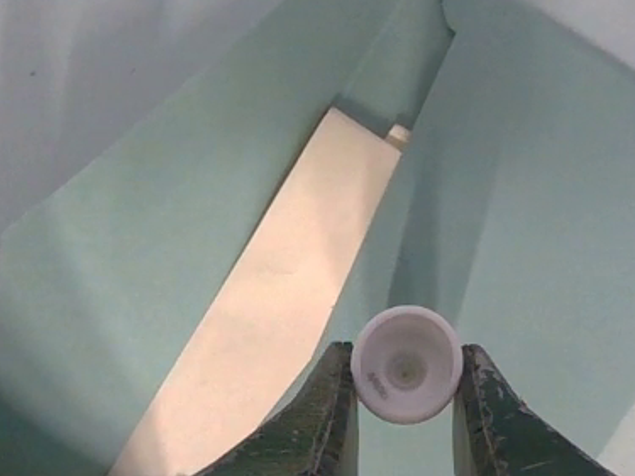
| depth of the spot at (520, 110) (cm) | 18.7 |
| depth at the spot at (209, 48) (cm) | 19.9 |
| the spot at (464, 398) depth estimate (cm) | 12.2 |
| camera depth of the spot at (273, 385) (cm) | 19.7 |
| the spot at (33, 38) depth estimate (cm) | 20.6 |
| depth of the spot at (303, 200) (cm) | 19.5 |
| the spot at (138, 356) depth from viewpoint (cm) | 20.2 |
